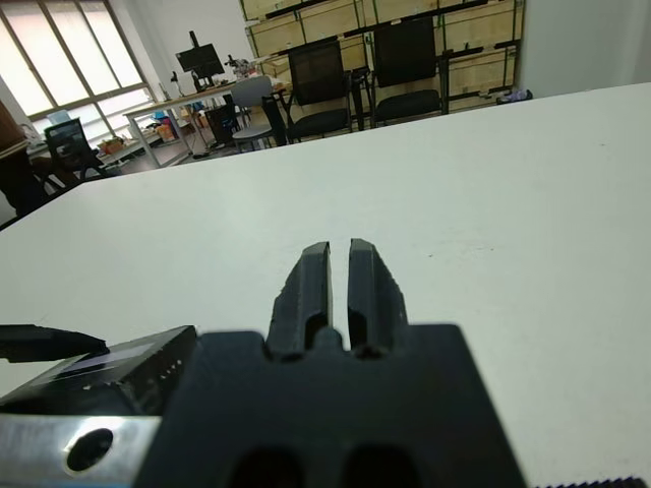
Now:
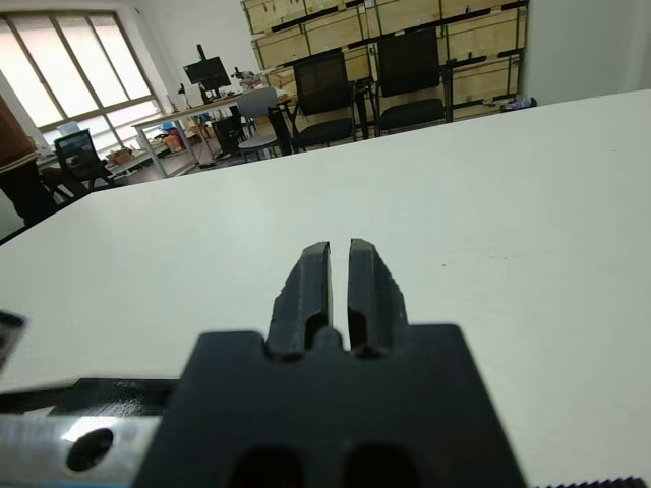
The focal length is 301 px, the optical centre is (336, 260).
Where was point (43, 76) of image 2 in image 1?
[32, 64]
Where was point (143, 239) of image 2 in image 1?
[137, 230]
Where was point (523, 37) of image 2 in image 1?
[520, 28]
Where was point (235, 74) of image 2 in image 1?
[229, 62]
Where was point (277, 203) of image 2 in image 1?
[271, 195]
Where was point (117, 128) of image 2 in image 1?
[108, 117]
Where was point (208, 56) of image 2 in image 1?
[200, 43]
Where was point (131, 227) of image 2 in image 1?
[124, 218]
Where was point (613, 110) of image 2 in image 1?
[607, 104]
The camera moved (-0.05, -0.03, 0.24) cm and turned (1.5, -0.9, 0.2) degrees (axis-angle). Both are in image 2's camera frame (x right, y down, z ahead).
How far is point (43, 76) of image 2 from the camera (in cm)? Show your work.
Match in image 1: (32, 64)
Lens distortion: too large to triangulate
Depth by eye ≈ 327.9 cm
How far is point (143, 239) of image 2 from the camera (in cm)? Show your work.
Match in image 1: (137, 230)
Lens distortion: small
Without the rotation = (137, 230) rotated by (-1.5, 0.9, -0.2) degrees = (144, 239)
Parallax in x = 144 − 143 = 1 px, too small to triangulate
Depth by eye ≈ 43.3 cm
